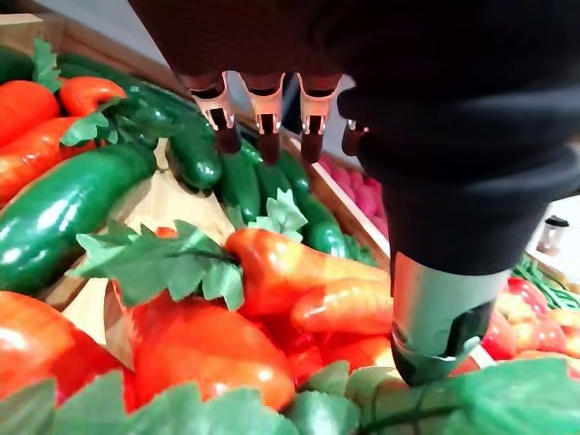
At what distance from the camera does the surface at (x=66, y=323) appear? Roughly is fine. 5 in
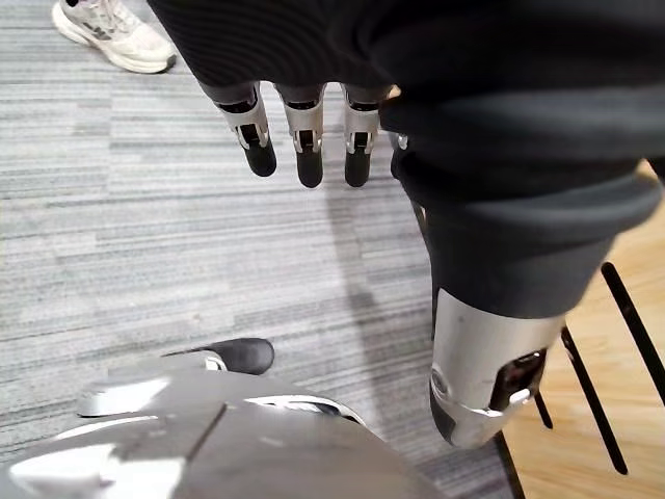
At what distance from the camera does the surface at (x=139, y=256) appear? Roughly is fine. 23 in
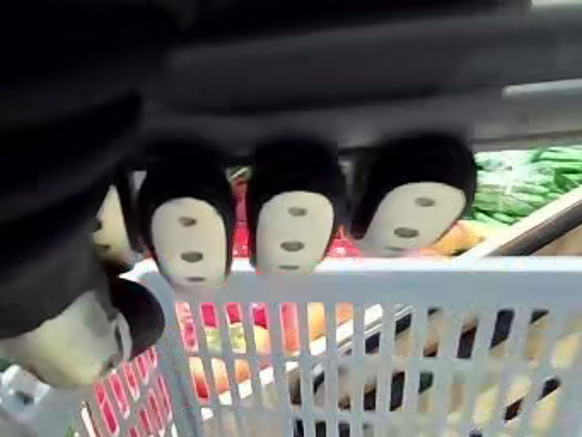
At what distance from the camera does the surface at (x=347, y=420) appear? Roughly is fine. 12 in
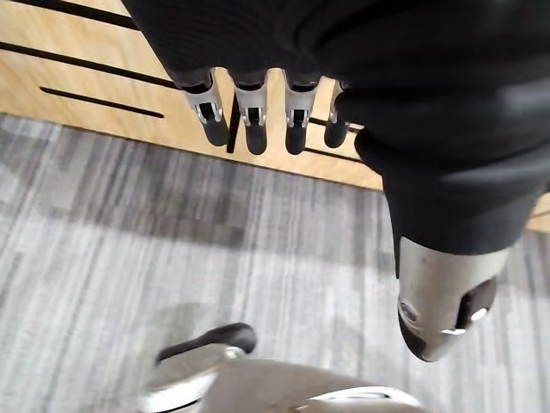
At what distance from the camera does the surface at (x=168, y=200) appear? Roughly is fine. 24 in
